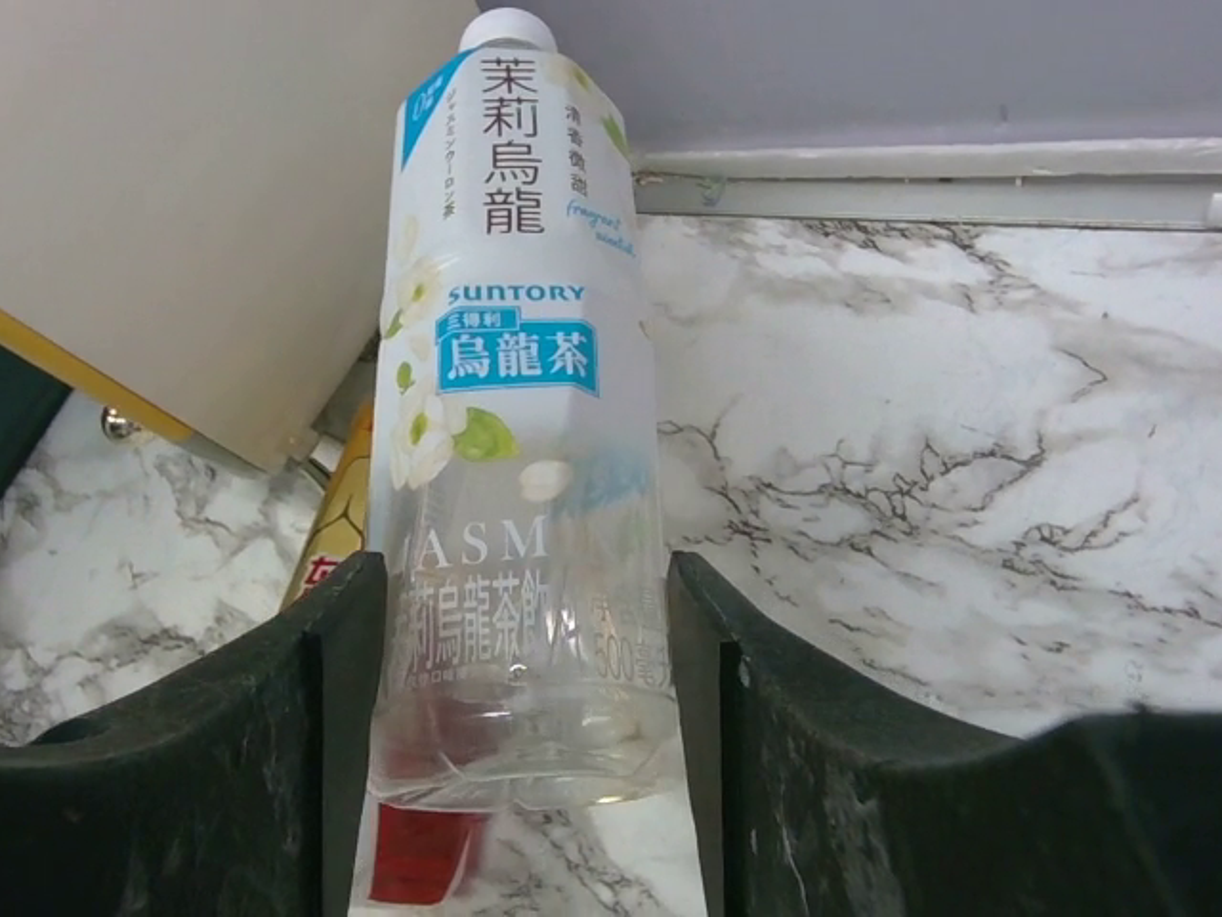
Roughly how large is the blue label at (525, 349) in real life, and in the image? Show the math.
True size ≈ 3.0 cm
Edges: (437, 347), (596, 351)
Size in pixels = √((596 − 437)² + (351 − 347)²) = 159 px
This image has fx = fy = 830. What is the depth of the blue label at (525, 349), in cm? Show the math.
Distance = focal length × true size / size in pixels = 830 × 3.0 / 159 = 15.7 cm
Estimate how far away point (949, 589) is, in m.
0.22
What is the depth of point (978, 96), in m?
0.26
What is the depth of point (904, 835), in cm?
5.2
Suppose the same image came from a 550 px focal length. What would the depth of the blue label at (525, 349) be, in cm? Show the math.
Distance = focal length × true size / size in pixels = 550 × 3.0 / 159 = 10.4 cm
